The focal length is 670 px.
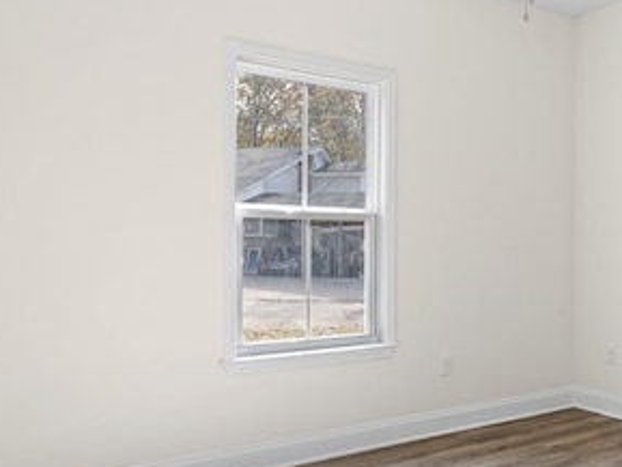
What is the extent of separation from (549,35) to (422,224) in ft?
5.93

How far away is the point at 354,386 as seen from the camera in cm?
389

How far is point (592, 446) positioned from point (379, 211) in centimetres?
190

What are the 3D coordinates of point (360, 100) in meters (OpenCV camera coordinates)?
(0.32, -0.81, 4.08)

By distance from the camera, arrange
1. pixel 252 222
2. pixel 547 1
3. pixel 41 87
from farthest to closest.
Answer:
pixel 547 1 → pixel 252 222 → pixel 41 87

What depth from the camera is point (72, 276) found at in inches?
126

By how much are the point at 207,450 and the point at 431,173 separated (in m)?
2.08

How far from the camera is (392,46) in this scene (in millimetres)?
4054

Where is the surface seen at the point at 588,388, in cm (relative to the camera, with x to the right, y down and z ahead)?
(203, 113, 461)

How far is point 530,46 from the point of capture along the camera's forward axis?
15.1 feet

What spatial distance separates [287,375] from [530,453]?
146 centimetres

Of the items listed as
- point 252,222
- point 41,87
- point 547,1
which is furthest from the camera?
point 547,1

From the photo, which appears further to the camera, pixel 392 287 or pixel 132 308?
pixel 392 287

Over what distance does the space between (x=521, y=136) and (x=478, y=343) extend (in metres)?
1.47

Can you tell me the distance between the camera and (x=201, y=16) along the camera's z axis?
3518mm

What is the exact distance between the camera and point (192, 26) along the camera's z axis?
11.5ft

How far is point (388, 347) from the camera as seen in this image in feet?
13.1

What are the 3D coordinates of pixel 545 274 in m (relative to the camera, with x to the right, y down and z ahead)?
(1.70, 0.30, 4.63)

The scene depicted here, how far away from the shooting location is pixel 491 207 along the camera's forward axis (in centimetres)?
441

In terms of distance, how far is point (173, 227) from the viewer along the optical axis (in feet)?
11.3

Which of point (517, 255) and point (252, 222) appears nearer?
point (252, 222)

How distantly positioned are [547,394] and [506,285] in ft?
2.92
